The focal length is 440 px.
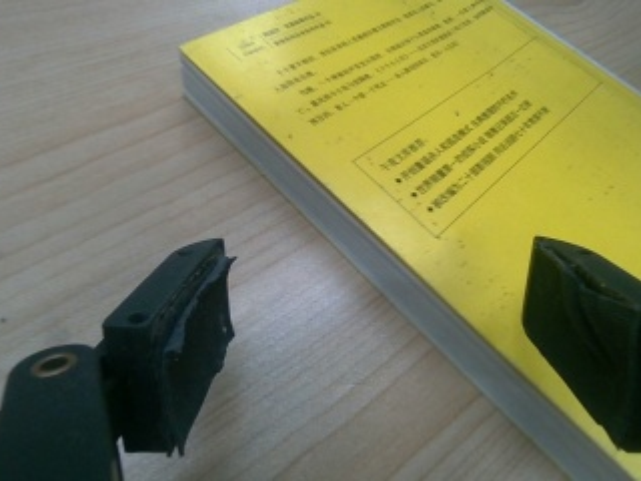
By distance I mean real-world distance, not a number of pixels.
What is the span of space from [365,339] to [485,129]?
84 mm

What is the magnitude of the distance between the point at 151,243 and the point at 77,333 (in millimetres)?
32

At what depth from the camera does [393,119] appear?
0.478ft

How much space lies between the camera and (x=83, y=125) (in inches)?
5.94

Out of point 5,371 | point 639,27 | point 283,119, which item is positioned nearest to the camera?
point 5,371

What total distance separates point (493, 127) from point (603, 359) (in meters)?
0.101

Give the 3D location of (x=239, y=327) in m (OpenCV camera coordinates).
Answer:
(-0.023, 0.025, 0.125)

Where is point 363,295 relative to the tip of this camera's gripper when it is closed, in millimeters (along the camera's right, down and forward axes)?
(1, 10, 22)

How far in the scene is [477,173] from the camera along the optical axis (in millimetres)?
140

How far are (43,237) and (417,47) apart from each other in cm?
14.5

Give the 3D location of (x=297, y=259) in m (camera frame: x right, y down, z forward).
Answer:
(-0.007, 0.006, 0.138)

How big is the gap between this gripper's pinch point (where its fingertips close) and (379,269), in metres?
0.019

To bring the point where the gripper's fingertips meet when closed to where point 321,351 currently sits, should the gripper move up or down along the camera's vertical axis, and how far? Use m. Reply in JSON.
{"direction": "down", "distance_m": 0.024}

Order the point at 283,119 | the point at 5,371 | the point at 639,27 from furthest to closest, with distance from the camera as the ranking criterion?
the point at 639,27, the point at 283,119, the point at 5,371

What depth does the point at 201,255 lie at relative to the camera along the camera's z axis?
3.32 inches

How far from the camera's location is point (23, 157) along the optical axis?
0.142 meters

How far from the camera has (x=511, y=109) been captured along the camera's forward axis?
0.157 m

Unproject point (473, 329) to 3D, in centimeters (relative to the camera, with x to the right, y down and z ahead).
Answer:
(4.1, 2.4, 11.5)

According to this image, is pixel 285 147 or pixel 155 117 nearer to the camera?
pixel 285 147

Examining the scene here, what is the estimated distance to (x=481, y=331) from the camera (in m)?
0.114

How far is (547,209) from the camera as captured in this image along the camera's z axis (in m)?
0.126

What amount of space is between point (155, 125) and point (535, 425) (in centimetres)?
15.4

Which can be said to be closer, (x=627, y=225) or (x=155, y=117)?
(x=627, y=225)

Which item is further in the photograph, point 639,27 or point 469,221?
point 639,27

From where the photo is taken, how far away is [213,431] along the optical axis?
0.112m

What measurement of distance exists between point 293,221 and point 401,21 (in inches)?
3.78

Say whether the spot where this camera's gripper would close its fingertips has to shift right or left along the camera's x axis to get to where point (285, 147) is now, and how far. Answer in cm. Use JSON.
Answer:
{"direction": "left", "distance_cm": 2.3}
